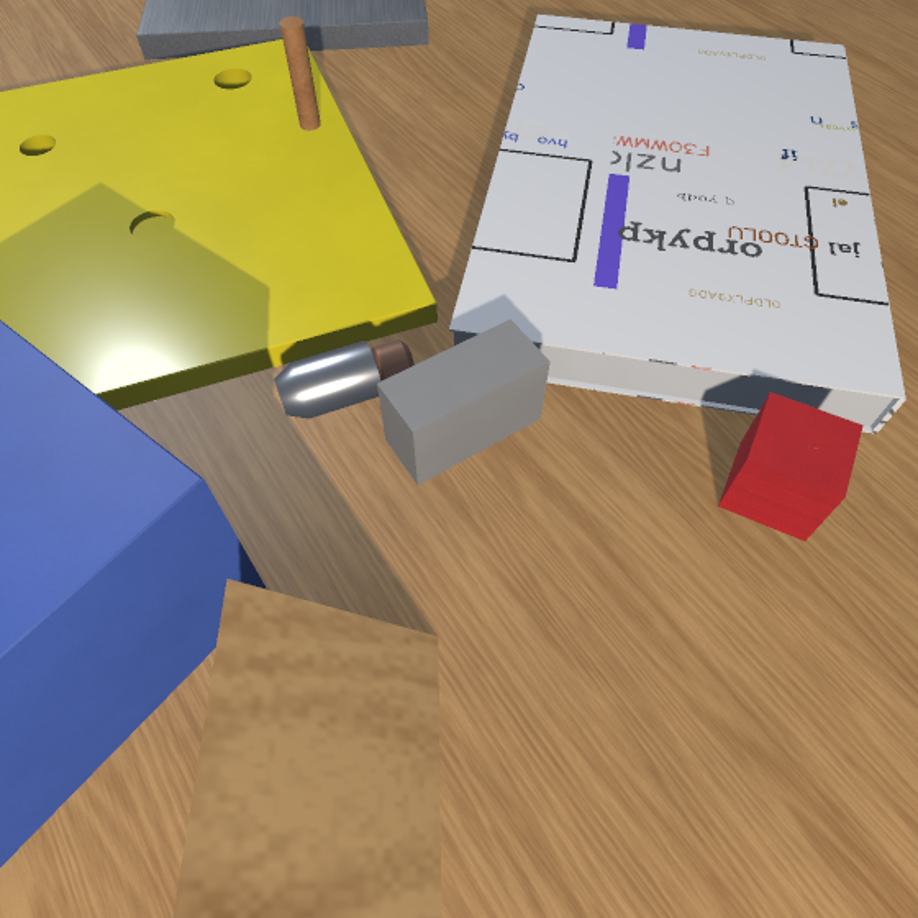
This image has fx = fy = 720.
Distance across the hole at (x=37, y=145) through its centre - 16 millimetres
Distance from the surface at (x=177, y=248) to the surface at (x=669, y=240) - 197 millimetres
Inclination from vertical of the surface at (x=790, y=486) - 1°
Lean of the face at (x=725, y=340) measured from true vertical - 90°
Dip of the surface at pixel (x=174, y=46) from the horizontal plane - 90°
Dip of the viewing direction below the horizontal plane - 57°
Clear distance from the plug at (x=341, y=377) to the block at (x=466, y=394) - 13 millimetres
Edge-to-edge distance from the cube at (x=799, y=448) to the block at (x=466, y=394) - 67 millimetres
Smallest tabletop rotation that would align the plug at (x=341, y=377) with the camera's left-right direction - 22°
